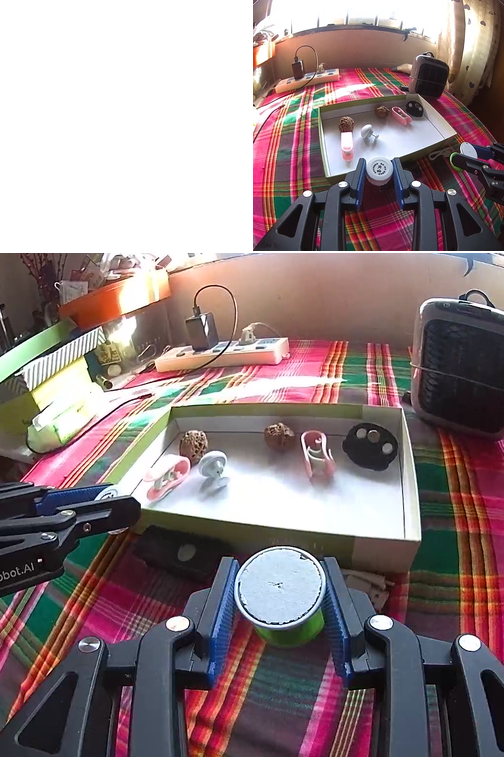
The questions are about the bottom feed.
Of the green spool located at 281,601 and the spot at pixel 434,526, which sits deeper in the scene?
My answer is the spot at pixel 434,526.
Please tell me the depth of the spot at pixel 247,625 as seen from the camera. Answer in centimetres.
That's 16.9 centimetres.
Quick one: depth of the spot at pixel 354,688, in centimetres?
Its depth is about 6.7 centimetres.
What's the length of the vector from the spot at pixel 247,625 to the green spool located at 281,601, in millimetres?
I'd say 78 millimetres.
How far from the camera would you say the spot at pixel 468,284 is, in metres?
Maybe 0.330 metres.
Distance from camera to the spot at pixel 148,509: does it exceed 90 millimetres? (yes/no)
yes
